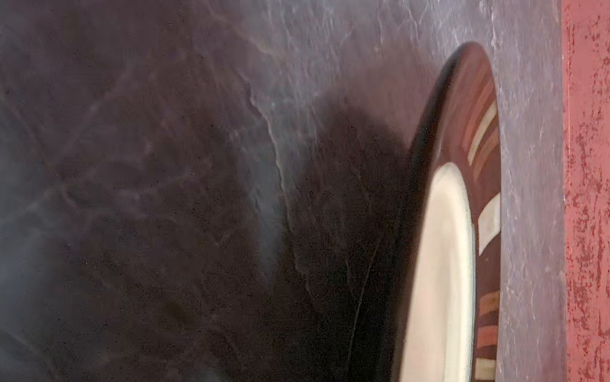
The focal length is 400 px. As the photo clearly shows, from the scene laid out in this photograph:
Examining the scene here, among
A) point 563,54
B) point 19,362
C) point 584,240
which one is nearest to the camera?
point 19,362

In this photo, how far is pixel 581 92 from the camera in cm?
42.0

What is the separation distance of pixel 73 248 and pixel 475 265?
0.184 metres

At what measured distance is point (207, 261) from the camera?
10.8 centimetres

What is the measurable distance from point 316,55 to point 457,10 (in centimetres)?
11.4

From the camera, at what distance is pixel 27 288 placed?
8.2 cm

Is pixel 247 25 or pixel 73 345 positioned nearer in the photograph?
pixel 73 345

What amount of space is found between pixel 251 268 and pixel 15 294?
0.176 feet

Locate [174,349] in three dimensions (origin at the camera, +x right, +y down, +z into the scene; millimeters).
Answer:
(-32, 37, 101)

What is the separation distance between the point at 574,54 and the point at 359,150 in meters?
0.398

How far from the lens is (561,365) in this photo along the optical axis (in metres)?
0.462

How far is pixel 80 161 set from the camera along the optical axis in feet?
0.294

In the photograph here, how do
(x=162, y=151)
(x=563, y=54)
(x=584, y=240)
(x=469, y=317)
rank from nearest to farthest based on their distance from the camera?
(x=162, y=151) → (x=469, y=317) → (x=563, y=54) → (x=584, y=240)

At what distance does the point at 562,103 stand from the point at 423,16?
308 millimetres

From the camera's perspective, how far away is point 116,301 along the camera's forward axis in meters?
0.092

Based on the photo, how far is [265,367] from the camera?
120 mm

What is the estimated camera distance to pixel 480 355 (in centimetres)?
21.0

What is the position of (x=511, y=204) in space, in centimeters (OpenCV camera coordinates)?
(16.0, 1.0, 29.0)

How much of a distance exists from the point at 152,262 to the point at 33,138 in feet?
0.104

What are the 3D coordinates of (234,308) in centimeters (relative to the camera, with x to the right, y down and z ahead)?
(-1.9, 3.1, 11.3)

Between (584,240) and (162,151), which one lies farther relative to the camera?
(584,240)

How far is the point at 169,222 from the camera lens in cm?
10.2

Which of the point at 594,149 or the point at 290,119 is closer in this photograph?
the point at 290,119
